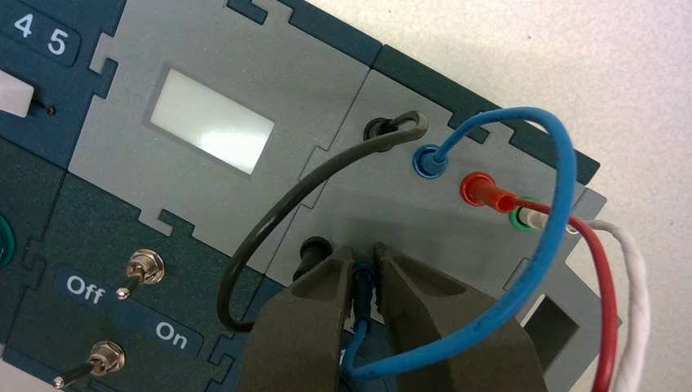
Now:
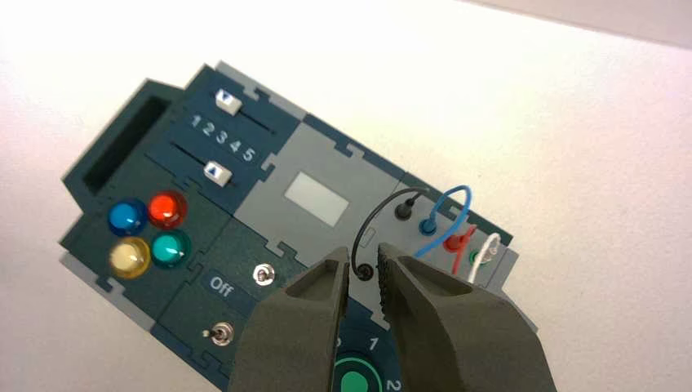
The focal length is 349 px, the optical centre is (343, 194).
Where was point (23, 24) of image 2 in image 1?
out of view
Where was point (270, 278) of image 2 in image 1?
[159, 272]
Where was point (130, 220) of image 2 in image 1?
out of view
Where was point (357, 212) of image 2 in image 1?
[292, 143]
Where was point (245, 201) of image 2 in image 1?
[80, 140]
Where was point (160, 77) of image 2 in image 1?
out of view
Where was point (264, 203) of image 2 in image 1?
[116, 142]
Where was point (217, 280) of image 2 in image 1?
[76, 281]
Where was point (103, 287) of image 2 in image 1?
out of view
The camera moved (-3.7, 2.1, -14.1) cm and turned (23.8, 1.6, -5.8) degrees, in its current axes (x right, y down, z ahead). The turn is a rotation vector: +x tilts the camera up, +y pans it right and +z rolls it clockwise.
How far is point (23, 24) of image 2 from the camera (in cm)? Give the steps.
In image 1: out of view, so can't triangulate
Depth by eye ≈ 43.0 cm
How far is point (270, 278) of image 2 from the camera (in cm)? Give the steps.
In image 1: (159, 272)
Lens distortion: small
Corrected for the turn = (159, 272) rotated by (-23.8, -1.6, 5.8) degrees = (91, 428)
Disparity in x = 91 - 270 = -179 px
Pixels from centre = 91 - 343 = -252 px
Depth = (focal length × move right - pixels from centre × move ahead) / disparity = (349 × (-3.7) - (-252) × (-14.1)) / (-179) = (-1291.3 - 3553.2) / (-179) = -4844.5 / (-179) = 27.1 cm
